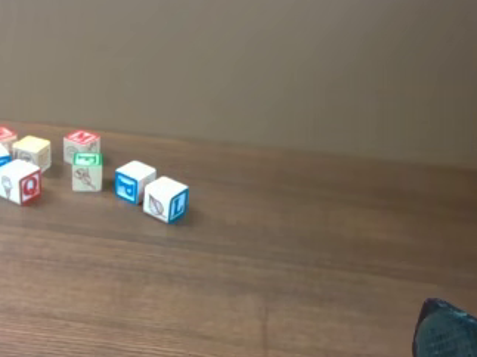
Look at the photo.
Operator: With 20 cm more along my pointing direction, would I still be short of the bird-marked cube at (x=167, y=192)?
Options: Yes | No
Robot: Yes
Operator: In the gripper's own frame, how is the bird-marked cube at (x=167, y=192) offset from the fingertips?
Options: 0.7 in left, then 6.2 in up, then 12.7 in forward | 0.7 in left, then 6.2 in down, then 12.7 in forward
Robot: 0.7 in left, then 6.2 in down, then 12.7 in forward
